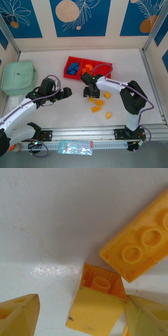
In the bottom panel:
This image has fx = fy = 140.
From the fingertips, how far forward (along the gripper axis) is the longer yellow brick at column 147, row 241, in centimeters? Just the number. 1.3
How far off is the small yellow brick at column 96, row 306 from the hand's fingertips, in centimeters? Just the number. 1.1
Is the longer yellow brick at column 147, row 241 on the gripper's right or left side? right
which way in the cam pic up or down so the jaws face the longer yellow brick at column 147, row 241 up
